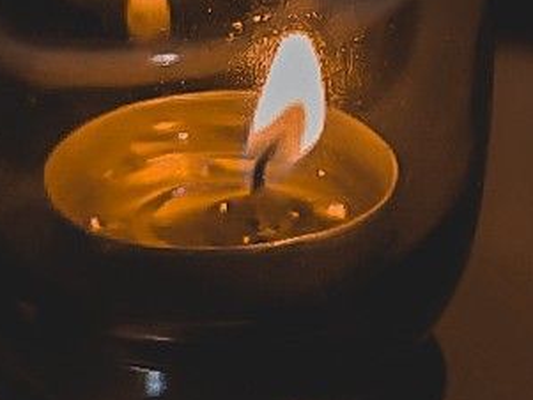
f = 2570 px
> I need the length of the candle seen at x=229, y=167. I need it in cm. No need to be exact. Answer in a sentence.
Measured end to end, the candle seen at x=229, y=167 is approximately 4 cm.
> How much is the distance from the candle seen at x=229, y=167 to the flame seen at x=289, y=103 (cm)? No need to be exact. Answer in a sentence.
The candle seen at x=229, y=167 and the flame seen at x=289, y=103 sit about 2 cm from each other.
